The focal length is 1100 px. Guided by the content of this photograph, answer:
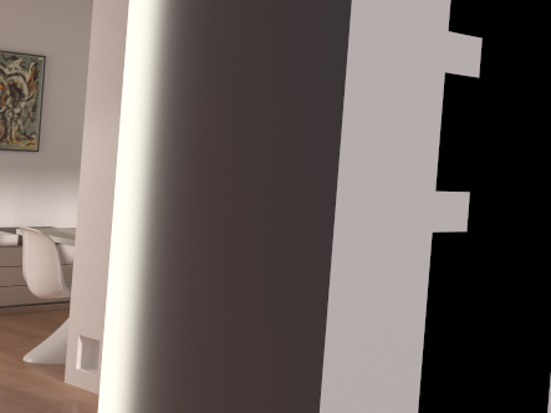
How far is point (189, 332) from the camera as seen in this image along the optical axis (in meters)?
2.50

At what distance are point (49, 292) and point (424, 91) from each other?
4943 millimetres

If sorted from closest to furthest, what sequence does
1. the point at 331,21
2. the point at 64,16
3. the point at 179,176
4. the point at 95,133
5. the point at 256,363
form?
the point at 331,21 < the point at 256,363 < the point at 179,176 < the point at 95,133 < the point at 64,16

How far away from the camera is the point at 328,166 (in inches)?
87.4

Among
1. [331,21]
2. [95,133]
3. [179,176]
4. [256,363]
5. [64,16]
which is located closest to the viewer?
[331,21]

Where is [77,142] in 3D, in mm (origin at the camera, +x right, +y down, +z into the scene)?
(-1702, -555, 9561)

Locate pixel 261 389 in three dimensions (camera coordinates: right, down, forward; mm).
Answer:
(-28, 385, 2350)

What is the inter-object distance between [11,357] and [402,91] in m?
5.31

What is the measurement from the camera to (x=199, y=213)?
2.48m

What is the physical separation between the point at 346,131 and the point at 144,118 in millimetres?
609

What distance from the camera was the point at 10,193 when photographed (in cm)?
913

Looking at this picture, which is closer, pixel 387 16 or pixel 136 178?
pixel 387 16

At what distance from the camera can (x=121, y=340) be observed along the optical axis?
2.67 m

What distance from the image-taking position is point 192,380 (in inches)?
98.3

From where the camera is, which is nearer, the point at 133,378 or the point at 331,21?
the point at 331,21

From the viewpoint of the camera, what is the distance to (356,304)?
229 cm

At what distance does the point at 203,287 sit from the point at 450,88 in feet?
2.33

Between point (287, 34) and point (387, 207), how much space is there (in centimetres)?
42

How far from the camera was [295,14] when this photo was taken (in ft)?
7.50

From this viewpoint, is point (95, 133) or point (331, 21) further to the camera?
point (95, 133)

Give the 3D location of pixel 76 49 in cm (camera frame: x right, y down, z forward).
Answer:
(-170, -135, 944)

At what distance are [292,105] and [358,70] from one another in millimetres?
163

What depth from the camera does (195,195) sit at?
2491mm
